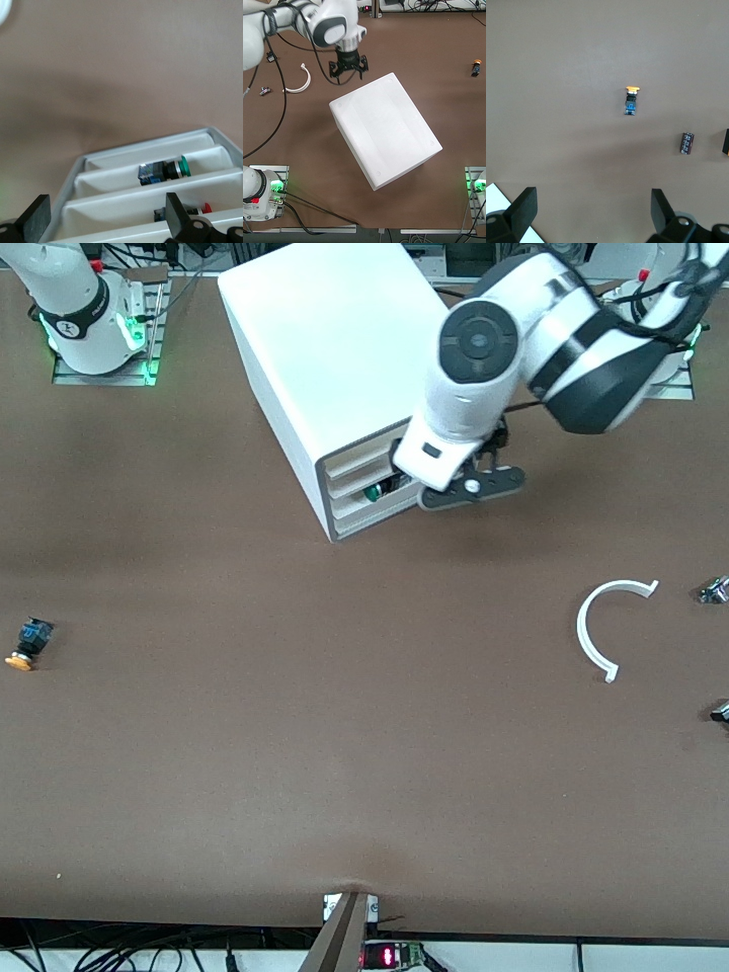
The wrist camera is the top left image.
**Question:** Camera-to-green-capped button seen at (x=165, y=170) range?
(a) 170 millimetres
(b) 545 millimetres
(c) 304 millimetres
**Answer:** c

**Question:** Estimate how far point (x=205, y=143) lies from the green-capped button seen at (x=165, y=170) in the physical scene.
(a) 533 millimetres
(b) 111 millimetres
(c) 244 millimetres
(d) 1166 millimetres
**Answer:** b

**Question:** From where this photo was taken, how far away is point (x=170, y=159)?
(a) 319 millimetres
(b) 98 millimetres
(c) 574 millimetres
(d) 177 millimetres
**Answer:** a

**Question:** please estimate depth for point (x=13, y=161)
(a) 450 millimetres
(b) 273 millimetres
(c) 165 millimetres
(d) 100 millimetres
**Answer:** a

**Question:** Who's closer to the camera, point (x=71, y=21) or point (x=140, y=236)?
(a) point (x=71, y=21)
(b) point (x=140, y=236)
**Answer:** b

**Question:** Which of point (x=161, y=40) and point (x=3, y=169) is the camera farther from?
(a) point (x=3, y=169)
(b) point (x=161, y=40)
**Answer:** a

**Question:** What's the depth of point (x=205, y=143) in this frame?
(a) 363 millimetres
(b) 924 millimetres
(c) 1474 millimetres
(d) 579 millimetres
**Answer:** a

